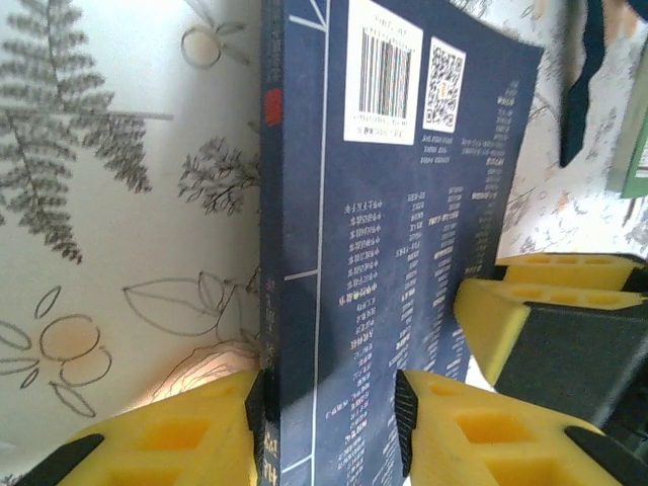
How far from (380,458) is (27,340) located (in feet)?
0.39

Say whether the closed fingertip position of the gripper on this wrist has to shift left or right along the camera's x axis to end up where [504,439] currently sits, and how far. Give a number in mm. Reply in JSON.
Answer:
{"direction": "right", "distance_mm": 30}

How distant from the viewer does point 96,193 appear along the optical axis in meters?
0.08

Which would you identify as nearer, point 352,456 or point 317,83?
point 317,83

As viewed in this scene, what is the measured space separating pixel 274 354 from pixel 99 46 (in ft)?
0.24

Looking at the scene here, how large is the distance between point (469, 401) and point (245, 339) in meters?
0.06

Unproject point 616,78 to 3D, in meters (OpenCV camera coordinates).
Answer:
(0.193, -0.110, 0.261)

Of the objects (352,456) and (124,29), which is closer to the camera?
(124,29)

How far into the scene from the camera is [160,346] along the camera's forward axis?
9.4cm

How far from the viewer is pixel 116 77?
2.94 inches

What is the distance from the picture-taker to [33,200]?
71 millimetres

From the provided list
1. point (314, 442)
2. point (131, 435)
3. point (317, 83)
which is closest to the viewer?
point (131, 435)

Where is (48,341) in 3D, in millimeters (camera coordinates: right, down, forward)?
(-56, 20, 78)

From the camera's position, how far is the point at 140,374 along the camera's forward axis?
0.09m

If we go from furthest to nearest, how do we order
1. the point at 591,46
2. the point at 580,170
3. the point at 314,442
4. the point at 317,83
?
the point at 580,170 > the point at 591,46 > the point at 314,442 > the point at 317,83

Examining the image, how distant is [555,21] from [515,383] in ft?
0.55

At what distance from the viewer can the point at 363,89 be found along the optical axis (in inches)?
3.74

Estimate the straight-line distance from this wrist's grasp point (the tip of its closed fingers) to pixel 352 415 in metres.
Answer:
0.04

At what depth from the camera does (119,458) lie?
5.8 centimetres

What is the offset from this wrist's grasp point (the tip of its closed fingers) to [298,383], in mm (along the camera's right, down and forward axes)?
(-9, 1, 6)

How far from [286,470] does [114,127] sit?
92mm

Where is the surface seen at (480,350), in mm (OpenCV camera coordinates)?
(58, 40, 148)

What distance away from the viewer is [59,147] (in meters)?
0.07

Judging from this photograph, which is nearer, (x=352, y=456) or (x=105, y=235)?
(x=105, y=235)

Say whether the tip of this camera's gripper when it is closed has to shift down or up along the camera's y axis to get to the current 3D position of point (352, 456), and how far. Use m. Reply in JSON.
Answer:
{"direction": "down", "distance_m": 0.036}

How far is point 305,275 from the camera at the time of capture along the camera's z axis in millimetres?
94

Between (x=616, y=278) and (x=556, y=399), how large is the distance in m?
0.06
